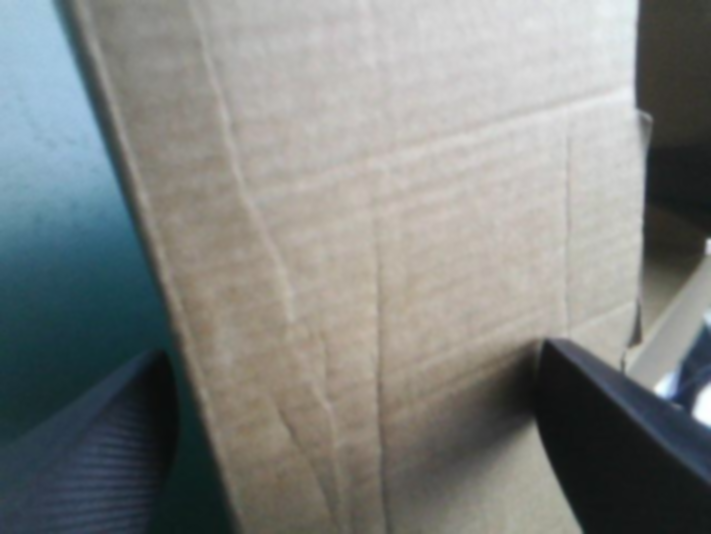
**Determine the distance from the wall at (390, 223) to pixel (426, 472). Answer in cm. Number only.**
5.5

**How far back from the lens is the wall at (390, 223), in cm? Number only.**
9.7

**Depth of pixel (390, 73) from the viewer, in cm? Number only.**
9.0

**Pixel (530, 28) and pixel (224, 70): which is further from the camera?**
pixel (530, 28)

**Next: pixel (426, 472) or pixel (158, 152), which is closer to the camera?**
pixel (158, 152)

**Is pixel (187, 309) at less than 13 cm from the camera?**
Yep.

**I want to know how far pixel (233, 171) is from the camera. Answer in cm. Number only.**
8.2

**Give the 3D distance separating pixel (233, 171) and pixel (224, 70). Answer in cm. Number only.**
1.4

